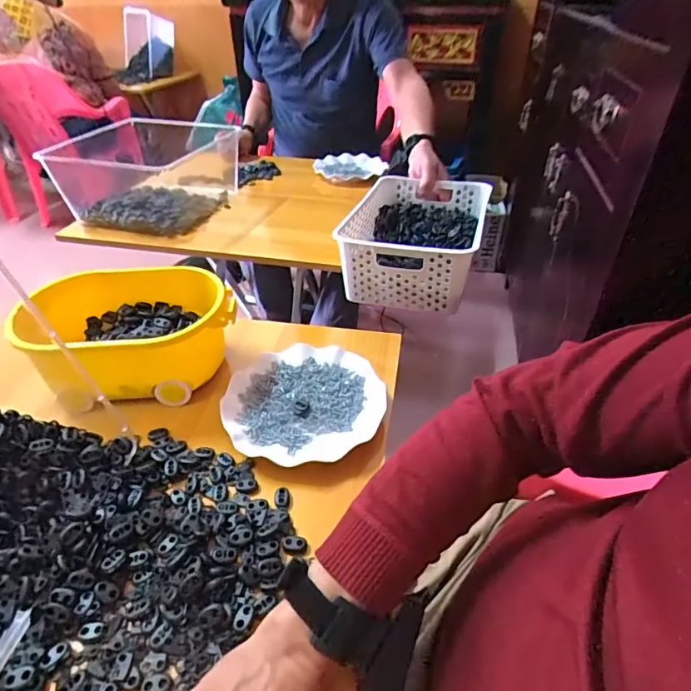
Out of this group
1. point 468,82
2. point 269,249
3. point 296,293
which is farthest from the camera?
point 468,82

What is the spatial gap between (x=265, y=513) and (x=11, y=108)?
7.325 ft

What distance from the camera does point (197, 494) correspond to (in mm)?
461

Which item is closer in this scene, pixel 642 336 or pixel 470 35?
pixel 642 336

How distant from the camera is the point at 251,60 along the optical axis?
4.322 ft

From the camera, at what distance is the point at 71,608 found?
37.2 cm

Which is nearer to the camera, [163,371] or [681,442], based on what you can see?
[681,442]

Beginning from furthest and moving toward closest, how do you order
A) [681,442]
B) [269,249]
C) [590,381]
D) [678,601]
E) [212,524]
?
[269,249] > [212,524] > [590,381] > [681,442] > [678,601]

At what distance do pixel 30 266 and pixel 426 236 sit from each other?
6.422 feet

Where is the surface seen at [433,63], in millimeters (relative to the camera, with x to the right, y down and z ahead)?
(307, -986, 1637)

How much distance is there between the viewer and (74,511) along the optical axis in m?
0.42

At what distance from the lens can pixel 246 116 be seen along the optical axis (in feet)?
4.90

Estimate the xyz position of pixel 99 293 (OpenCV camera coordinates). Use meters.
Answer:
(-0.325, -0.069, 0.618)

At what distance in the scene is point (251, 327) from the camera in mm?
697

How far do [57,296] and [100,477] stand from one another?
28.1cm

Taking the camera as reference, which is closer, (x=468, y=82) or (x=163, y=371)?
(x=163, y=371)

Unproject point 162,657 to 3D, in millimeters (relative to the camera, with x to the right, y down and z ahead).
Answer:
(-137, 234, 352)

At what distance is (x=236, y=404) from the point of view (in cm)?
54.8

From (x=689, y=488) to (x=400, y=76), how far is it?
1.15 m

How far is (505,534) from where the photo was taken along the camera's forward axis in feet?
1.20

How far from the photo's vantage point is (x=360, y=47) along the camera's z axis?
1213 mm

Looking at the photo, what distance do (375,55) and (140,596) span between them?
1317 millimetres

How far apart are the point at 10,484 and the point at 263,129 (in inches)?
54.18
